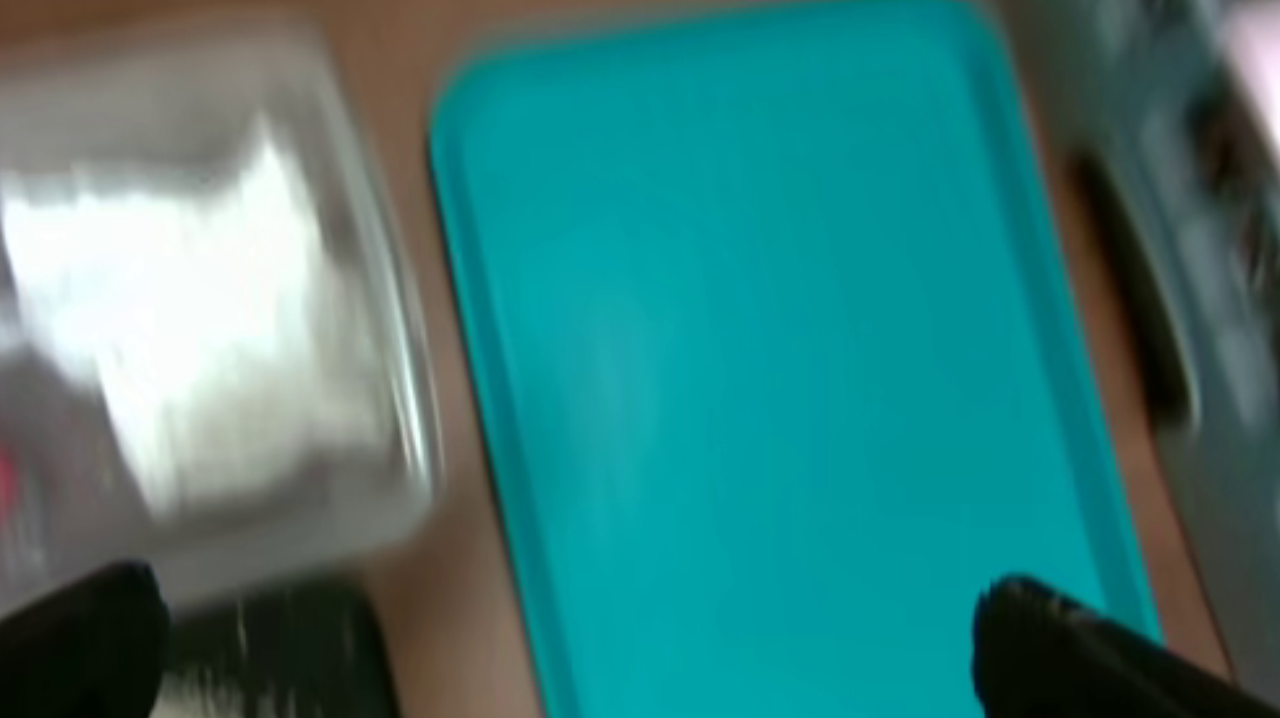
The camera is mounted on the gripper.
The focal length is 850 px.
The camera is 40.8 cm above the table.
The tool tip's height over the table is 31.0 cm.
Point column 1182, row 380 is 2.8 cm above the table.
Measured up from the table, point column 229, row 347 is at 3.8 cm.
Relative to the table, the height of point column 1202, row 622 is 0.0 cm.
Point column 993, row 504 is 0.0 cm above the table.
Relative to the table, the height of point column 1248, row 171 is 9.2 cm.
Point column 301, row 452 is 2.1 cm above the table.
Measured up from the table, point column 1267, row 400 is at 6.4 cm.
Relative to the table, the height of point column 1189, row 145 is 6.4 cm.
